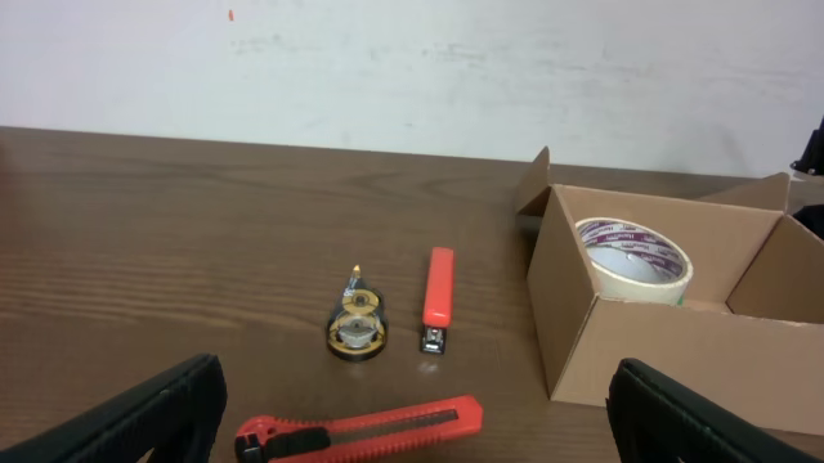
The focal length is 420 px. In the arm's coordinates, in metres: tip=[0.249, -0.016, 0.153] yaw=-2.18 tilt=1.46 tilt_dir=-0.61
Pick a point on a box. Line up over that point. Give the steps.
Box: pixel (734, 342)
Where the gripper would land: below the picture
Error right in the picture ~ 0.190 m
Error up in the picture ~ 0.105 m
Picture right, in the arm's axes = (cos(yaw), sin(yaw)) = (cos(-2.18), sin(-2.18)) = (-0.572, -0.820)
Picture up, in the arm's axes = (-sin(yaw), cos(yaw)) = (0.820, -0.572)
Move = error right * picture right + error up * picture up = 0.190 * (-0.572, -0.820) + 0.105 * (0.820, -0.572) = (-0.023, -0.216) m
Target = tip + move = (0.249, -0.016) + (-0.023, -0.216) = (0.226, -0.232) m
Distance to move = sqrt((-0.023)**2 + (-0.216)**2) = 0.217 m
Lined up to begin with (within 0.02 m)? 0.217 >= 0.02, so no
